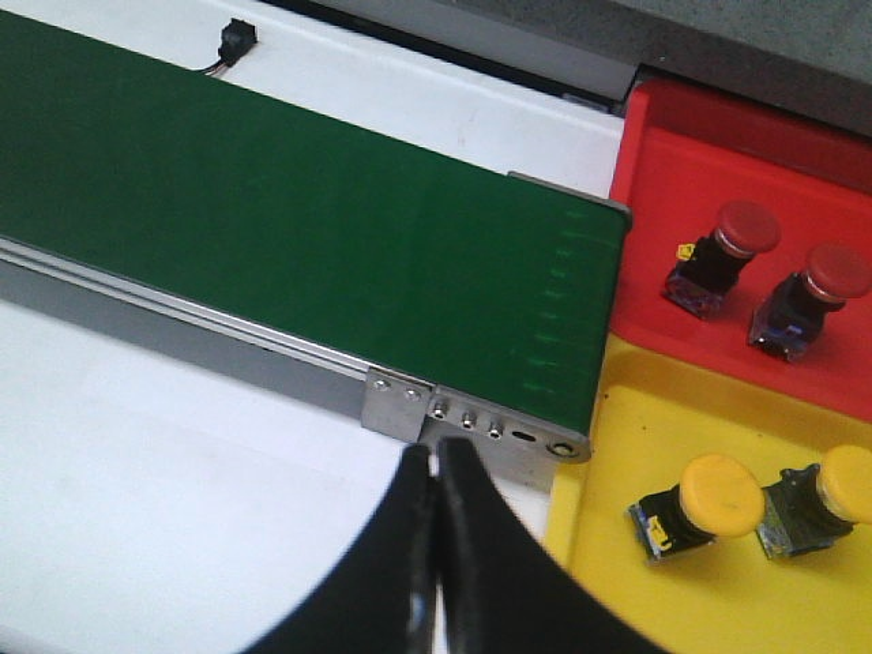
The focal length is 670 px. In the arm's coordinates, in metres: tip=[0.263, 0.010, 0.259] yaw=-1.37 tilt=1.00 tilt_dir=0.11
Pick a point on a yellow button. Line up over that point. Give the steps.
Yellow button: pixel (718, 491)
Going straight down, the gripper lands: below the image
Offset right in the image ≈ 0.143 m
Offset up in the image ≈ 0.068 m
Image right, in the arm's axes = (cos(yaw), sin(yaw)) = (cos(-1.37), sin(-1.37)) = (0.199, -0.980)
Image up, in the arm's axes = (-sin(yaw), cos(yaw)) = (0.980, 0.199)
Move = offset right × image right + offset up × image up = 0.143 × (0.199, -0.980) + 0.068 × (0.980, 0.199) = (0.095, -0.127) m
New position = tip + move = (0.263, 0.010) + (0.095, -0.127) = (0.358, -0.117) m
Length of the move = √(0.095² + (-0.127)²) = 0.159 m
Lined up already (within 0.02 m)? 0.159 ≥ 0.02, so no
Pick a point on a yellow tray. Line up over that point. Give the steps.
Yellow tray: pixel (722, 598)
Going straight down, the gripper lands: below the image
Offset right in the image ≈ 0.175 m
Offset up in the image ≈ 0.042 m
Image right, in the arm's axes = (cos(yaw), sin(yaw)) = (cos(-1.37), sin(-1.37)) = (0.199, -0.980)
Image up, in the arm's axes = (-sin(yaw), cos(yaw)) = (0.980, 0.199)
Move = offset right × image right + offset up × image up = 0.175 × (0.199, -0.980) + 0.042 × (0.980, 0.199) = (0.076, -0.163) m
New position = tip + move = (0.263, 0.010) + (0.076, -0.163) = (0.339, -0.153) m
Length of the move = √(0.076² + (-0.163)²) = 0.180 m
Lined up already (within 0.02 m)? 0.180 ≥ 0.02, so no
